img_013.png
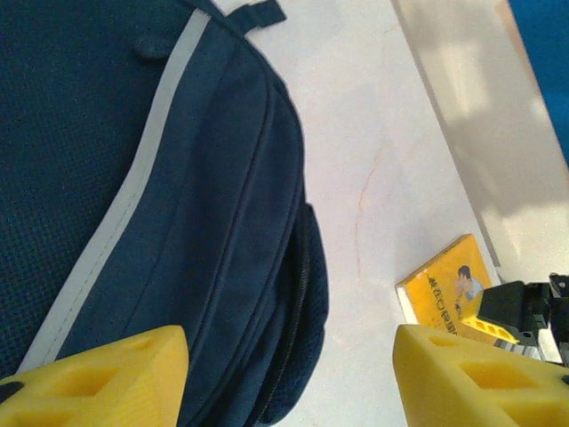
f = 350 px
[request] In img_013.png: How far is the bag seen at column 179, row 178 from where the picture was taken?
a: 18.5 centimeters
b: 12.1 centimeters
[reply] a
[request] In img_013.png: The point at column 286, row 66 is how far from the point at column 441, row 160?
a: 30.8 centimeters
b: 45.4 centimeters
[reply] a
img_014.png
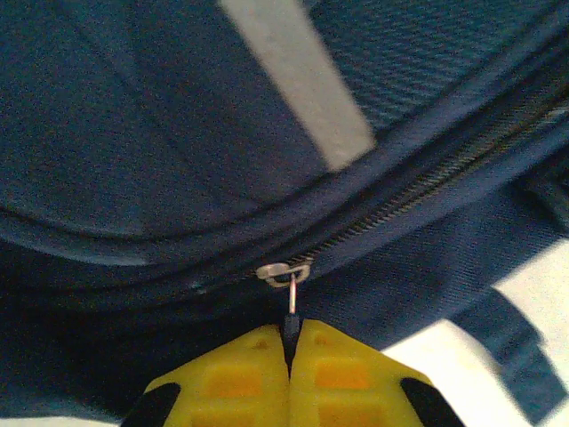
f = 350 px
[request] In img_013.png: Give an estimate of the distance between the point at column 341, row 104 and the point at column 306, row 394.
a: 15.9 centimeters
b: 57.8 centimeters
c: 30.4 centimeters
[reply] c
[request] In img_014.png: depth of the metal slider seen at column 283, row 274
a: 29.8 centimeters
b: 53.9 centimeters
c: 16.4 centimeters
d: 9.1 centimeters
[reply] d
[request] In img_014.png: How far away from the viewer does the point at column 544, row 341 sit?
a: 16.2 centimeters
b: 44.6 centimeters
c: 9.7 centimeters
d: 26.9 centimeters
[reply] a
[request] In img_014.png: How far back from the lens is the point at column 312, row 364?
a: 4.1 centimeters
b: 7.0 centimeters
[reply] b
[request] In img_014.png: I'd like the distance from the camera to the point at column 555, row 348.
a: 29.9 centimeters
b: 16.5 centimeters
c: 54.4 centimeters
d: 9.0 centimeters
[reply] b
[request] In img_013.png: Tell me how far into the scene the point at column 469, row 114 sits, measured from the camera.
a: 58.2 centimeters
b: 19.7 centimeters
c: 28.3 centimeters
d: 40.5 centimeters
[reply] a
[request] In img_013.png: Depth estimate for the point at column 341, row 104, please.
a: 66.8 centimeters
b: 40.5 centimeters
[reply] b
